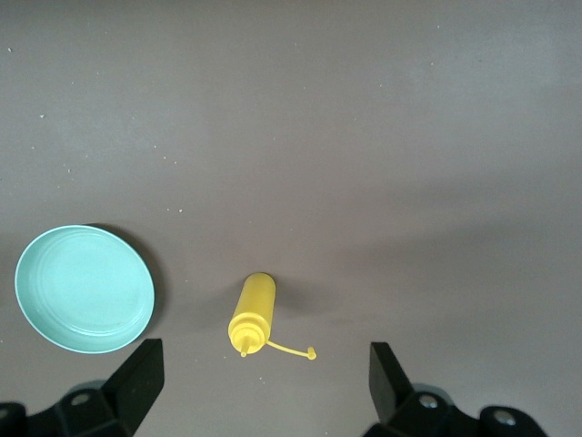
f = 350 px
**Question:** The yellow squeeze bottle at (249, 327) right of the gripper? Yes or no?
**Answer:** no

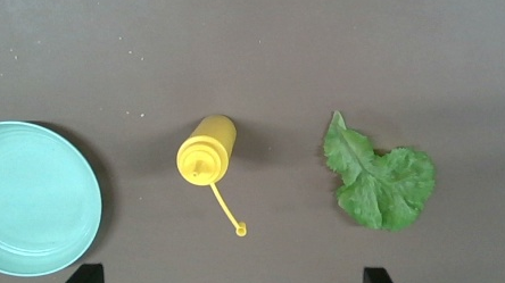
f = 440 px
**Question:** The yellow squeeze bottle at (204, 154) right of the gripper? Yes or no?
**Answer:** no

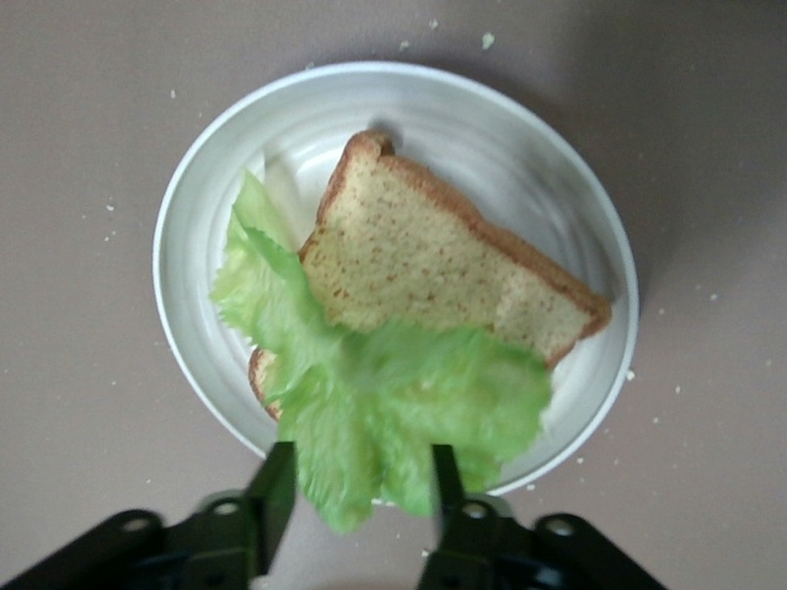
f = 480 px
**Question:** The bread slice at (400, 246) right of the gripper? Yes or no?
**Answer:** yes

